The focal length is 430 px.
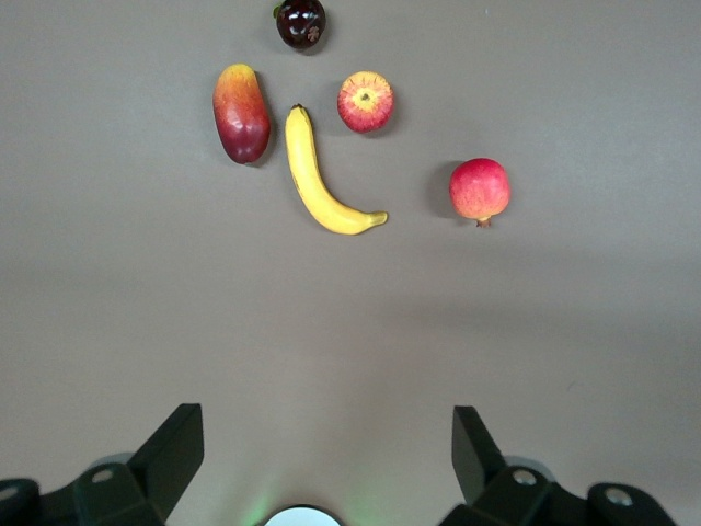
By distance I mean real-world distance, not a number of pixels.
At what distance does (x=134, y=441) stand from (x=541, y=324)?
0.669m

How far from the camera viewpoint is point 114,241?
61.8cm

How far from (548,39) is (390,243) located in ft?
1.097

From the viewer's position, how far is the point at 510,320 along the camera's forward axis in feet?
2.048

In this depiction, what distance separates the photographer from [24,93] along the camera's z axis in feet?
1.896

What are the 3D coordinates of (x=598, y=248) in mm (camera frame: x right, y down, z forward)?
(346, -28, 597)

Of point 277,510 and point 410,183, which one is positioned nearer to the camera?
point 410,183

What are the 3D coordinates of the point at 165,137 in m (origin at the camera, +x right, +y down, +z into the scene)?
(-0.261, -0.180, 0.585)

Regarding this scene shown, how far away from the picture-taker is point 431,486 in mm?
687

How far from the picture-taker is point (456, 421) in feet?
0.482

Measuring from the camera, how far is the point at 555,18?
1.769 ft

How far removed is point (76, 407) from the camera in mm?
677

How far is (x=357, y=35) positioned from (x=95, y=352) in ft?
1.984

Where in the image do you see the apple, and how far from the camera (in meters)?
(366,101), 0.509 meters

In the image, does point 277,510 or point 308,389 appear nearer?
point 308,389

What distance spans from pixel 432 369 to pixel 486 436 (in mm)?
533

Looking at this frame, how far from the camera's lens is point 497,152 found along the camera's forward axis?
1.891ft

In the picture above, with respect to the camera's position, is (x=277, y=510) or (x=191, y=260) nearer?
(x=191, y=260)
